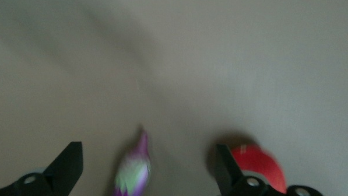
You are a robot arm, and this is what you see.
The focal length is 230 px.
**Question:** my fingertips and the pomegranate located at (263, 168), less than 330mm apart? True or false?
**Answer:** true

